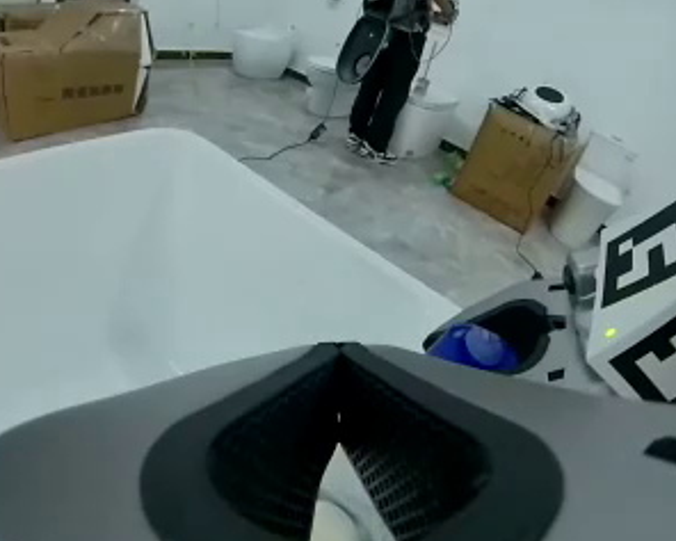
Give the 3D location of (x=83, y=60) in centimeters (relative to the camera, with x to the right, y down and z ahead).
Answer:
(-135.4, -100.6, 131.2)

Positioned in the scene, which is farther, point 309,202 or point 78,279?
point 309,202

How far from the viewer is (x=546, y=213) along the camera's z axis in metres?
2.498

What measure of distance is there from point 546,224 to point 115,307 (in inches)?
104.17

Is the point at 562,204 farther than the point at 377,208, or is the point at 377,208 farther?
the point at 562,204

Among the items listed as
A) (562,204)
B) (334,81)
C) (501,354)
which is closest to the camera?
(501,354)

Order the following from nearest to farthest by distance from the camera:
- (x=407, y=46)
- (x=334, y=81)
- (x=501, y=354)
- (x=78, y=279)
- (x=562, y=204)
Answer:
(x=501, y=354), (x=78, y=279), (x=407, y=46), (x=562, y=204), (x=334, y=81)

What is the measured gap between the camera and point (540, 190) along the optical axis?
75.21 inches

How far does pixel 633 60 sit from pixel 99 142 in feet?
10.440

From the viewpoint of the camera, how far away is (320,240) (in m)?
0.580

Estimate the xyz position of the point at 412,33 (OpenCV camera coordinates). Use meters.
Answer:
(0.451, -1.361, 1.661)

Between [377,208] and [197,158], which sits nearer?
[197,158]

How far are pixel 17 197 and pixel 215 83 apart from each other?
2.758 meters

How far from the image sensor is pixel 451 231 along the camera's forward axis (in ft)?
6.300

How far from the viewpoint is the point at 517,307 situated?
0.740ft

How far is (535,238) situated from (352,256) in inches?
80.89

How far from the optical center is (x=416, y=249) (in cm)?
169.6

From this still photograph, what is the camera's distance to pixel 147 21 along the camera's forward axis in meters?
1.461

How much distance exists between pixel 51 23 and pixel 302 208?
2.169 meters

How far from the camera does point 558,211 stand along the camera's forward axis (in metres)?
2.220

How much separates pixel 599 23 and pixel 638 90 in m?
0.584

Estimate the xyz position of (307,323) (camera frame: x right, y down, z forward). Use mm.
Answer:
(-55, 95, 632)

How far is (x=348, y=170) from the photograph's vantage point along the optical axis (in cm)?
212.4
